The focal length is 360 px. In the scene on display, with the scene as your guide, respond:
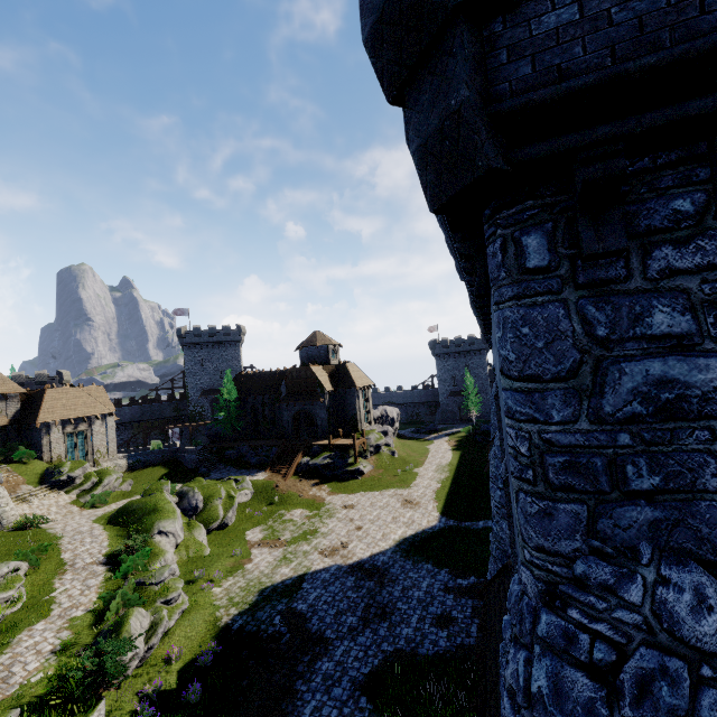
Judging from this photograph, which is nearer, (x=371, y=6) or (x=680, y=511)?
(x=680, y=511)

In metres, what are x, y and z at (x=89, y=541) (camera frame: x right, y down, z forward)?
(-16.91, 11.50, 22.50)

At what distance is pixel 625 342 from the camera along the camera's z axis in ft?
10.5

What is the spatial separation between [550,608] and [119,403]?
72.7 meters

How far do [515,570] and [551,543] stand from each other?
4.11 metres

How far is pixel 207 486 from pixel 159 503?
282 inches

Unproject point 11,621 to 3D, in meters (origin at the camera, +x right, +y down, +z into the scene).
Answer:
(-15.48, 11.73, 16.00)

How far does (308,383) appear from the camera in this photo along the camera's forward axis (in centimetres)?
4441

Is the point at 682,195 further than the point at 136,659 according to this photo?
No

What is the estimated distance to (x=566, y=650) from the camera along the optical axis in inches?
125

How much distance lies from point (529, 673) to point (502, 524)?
8.33 m

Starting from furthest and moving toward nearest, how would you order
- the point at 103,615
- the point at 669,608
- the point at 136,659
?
the point at 103,615, the point at 136,659, the point at 669,608

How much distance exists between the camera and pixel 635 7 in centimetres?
276

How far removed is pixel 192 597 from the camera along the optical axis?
19484 mm

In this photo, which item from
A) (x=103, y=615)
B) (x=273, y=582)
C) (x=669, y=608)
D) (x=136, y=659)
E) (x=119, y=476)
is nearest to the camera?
(x=669, y=608)

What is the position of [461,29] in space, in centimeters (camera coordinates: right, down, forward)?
(87, -280, 305)

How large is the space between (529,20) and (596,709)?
567cm

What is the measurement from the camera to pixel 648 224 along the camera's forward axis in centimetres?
313

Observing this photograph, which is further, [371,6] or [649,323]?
[371,6]

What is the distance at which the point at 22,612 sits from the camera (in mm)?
16562

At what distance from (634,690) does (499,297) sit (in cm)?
344

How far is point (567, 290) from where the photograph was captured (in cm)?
334

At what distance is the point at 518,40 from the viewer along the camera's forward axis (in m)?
3.04
